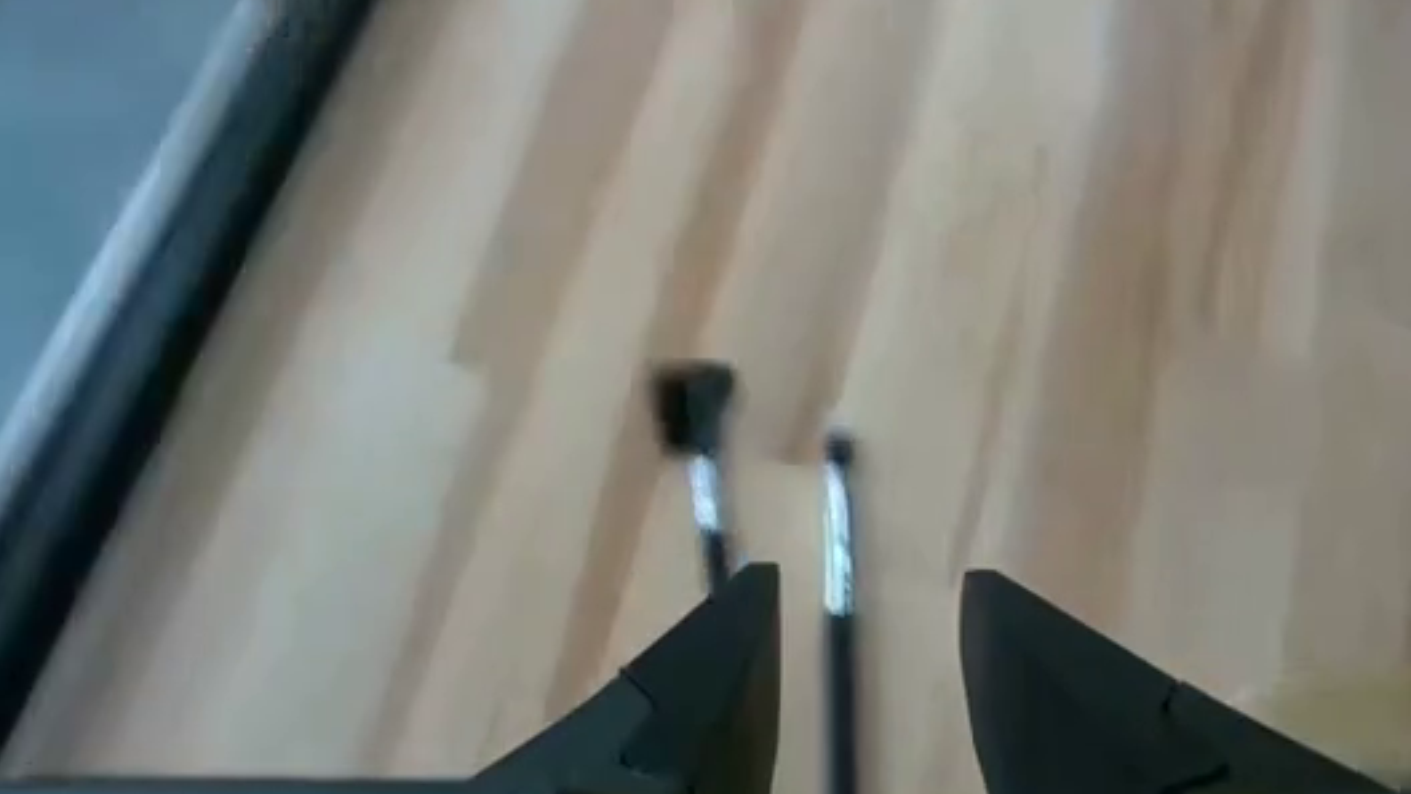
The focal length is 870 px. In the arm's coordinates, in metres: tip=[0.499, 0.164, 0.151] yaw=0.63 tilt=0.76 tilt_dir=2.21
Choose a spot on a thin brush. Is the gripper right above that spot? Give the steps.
Thin brush: pixel (835, 519)
Spot straight below the gripper: (856, 723)
Error right in the picture: about -0.005 m
Error up in the picture: about 0.051 m
Picture right, in the arm's axes = (cos(yaw), sin(yaw)) = (cos(0.63), sin(0.63)) = (0.808, 0.589)
Picture up, in the arm's axes = (-sin(yaw), cos(yaw)) = (-0.589, 0.808)
Move = error right * picture right + error up * picture up = -0.005 * (0.808, 0.589) + 0.051 * (-0.589, 0.808) = (-0.034, 0.038) m
New position = tip + move = (0.499, 0.164) + (-0.034, 0.038) = (0.465, 0.202) m
Distance to move = sqrt((-0.034)^2 + 0.038^2) = 0.051 m
Lined up (within 0.02 m)? 0.051 >= 0.02, so no
